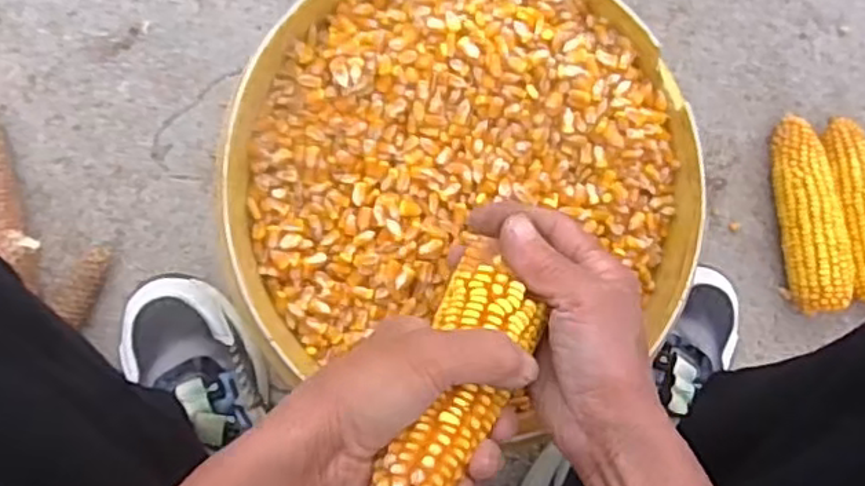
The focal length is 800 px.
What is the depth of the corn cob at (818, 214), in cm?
68.8
